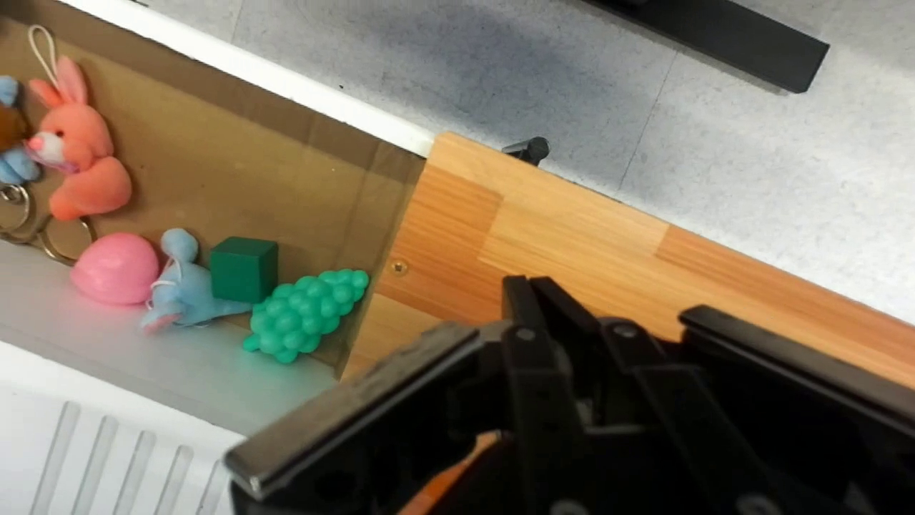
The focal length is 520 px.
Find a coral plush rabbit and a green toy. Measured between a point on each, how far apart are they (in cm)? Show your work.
Coral plush rabbit: pixel (71, 147), depth ≈ 28.0 cm
Green toy: pixel (297, 315), depth ≈ 30.2 cm
Difference in the image plane ≈ 14.6 cm
Depth difference = 30.2 - 28.0 = 2.2 cm
Total distance = √(difference in the image plane² + depth difference²) = √(14.6² + 2.2²) = 14.8 cm
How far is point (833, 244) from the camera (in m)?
0.78
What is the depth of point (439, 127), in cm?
75.9
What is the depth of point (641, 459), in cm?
8.5
